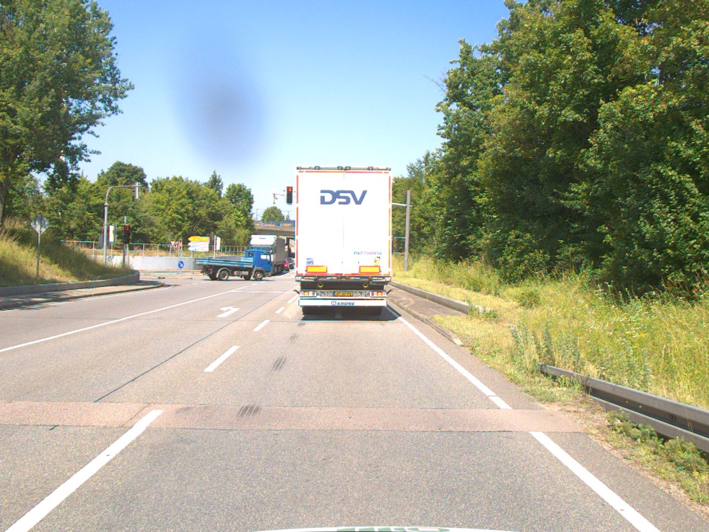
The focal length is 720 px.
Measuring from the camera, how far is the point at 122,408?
7.28 meters

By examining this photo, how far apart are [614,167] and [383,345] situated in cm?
924

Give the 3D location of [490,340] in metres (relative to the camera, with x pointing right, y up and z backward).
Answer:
(2.68, -1.39, -14.10)

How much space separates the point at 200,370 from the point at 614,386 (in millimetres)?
5368

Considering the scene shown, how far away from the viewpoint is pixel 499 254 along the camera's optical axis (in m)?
28.5

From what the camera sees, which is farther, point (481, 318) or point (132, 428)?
point (481, 318)

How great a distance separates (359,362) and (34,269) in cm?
2521

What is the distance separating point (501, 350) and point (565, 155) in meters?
11.0

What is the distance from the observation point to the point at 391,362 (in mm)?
11053

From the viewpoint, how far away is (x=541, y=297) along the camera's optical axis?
2022 cm

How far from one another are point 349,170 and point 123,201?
2570 inches

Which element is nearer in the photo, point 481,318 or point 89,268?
point 481,318

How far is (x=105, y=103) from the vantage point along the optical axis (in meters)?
36.0

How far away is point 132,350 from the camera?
12.1 m

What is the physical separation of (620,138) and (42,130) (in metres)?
23.5

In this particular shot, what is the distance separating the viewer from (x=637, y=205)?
52.4 ft

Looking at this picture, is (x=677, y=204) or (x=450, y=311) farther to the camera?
(x=450, y=311)

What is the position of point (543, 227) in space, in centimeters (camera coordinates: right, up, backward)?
(714, 138, -2696)

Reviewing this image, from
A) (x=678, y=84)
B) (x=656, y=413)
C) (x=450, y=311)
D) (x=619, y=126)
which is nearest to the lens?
(x=656, y=413)

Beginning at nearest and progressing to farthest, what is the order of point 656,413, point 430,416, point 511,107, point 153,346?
point 656,413 → point 430,416 → point 153,346 → point 511,107

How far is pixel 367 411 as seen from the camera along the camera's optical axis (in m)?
7.32

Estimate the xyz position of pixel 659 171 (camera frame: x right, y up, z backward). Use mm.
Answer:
(6738, 1992, -15814)

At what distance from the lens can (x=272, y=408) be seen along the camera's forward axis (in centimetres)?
740
